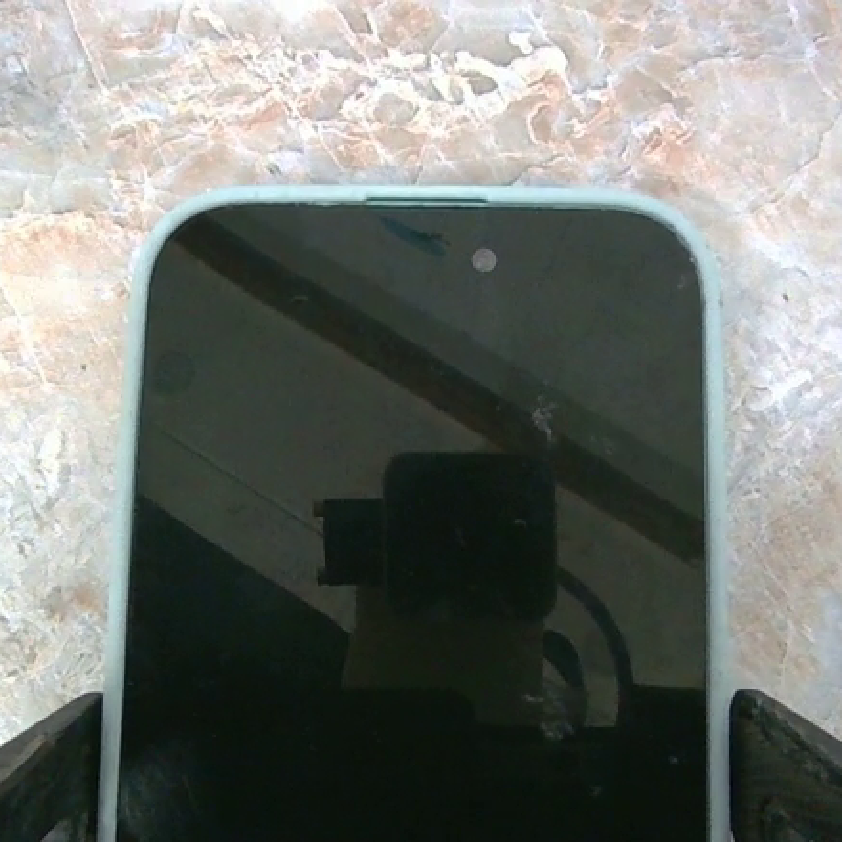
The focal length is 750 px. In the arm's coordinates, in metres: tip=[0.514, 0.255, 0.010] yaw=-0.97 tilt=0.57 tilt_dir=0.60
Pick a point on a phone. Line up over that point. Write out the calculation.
Phone: pixel (420, 674)
Where the gripper would land: (423, 734)
Error right in the image ≈ 0.000 m
Error up in the image ≈ 0.009 m
Image right, in the arm's axes = (cos(yaw), sin(yaw)) = (cos(-0.97), sin(-0.97)) = (0.565, -0.825)
Image up, in the arm's axes = (-sin(yaw), cos(yaw)) = (0.825, 0.565)
Move = error right × image right + error up × image up = 0.000 × (0.565, -0.825) + 0.009 × (0.825, 0.565) = (0.007, 0.005) m
New position = tip + move = (0.514, 0.255) + (0.007, 0.005) = (0.521, 0.260) m
Length of the move = √(0.007² + 0.005²) = 0.009 m
Lined up already (within 0.02 m)? 0.009 < 0.02, so yes
